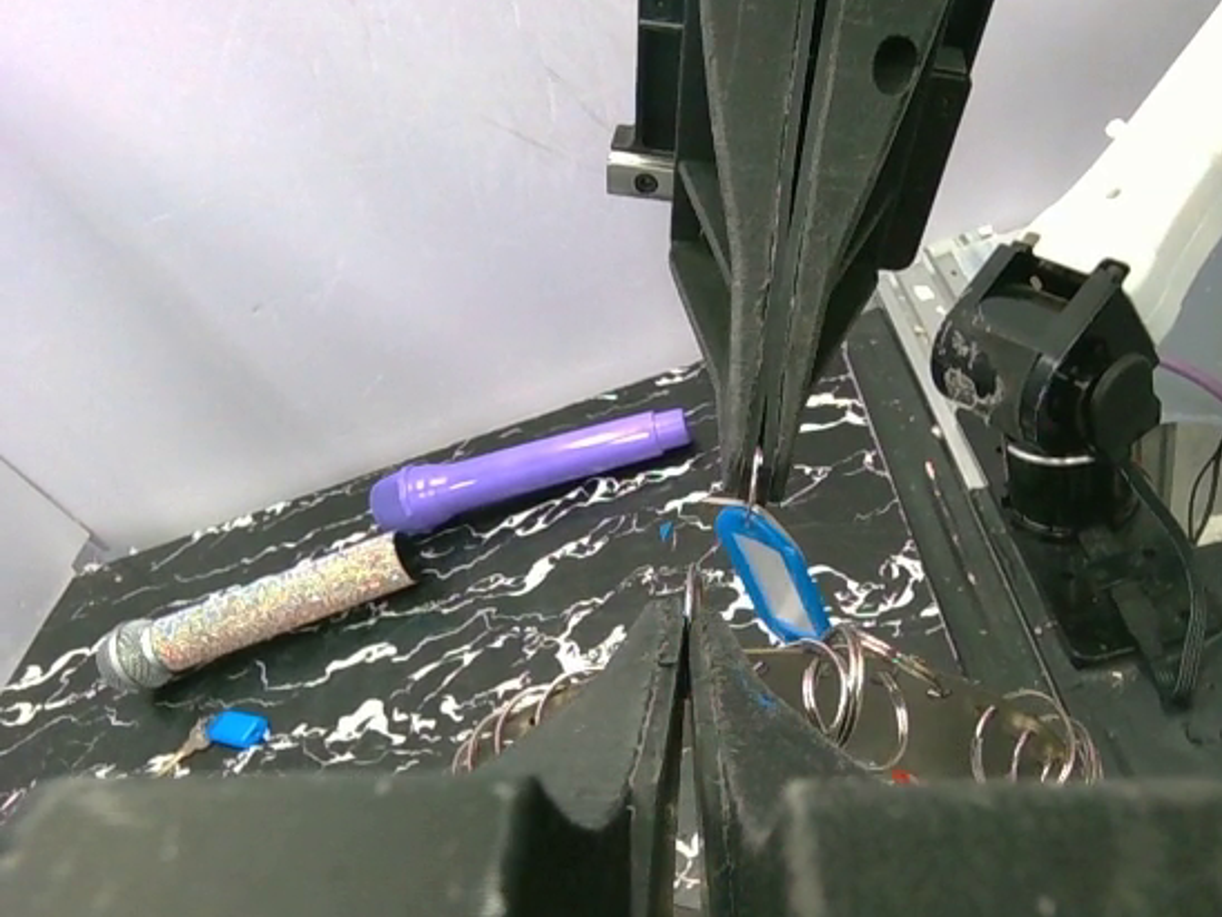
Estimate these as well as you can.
Input: To slide the glittery tube at x=275, y=605 until it touches the blue-tagged key at x=770, y=565, which way, left or right, must the glittery tube at x=275, y=605 be pushed as seen in the image?
Output: Right
Input: If the photo is flipped horizontally, on which side of the blue-tagged key at x=770, y=565 would the purple pen at x=418, y=498 appear: left or right?
Output: Right
Input: If the photo were mistakenly rotated 180 degrees and then flipped left-to-right, which side of centre would the glittery tube at x=275, y=605 be on, left or right?
Output: Left
Input: With a depth crop keeping only points closer than some threshold, which of the purple pen at x=418, y=498 or the blue-tagged key at x=770, y=565 could be kept while the other is removed?
Output: The blue-tagged key
